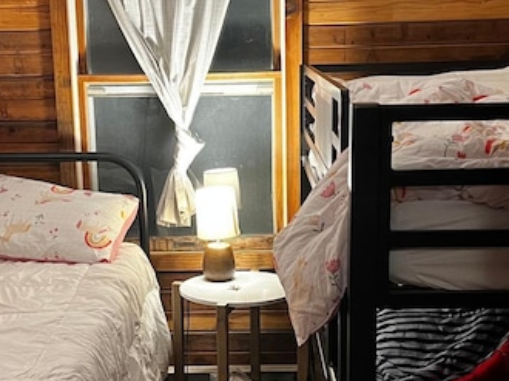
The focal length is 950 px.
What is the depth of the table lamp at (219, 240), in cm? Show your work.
Edge pixels: (214, 185), (220, 283)
Real size ≈ 34.6 cm
Size in pixels = √((220 - 214)² + (283 - 185)²) = 98 px
Distance = focal length × real size / size in pixels = 950 × 34.6 / 98 = 335.4 cm
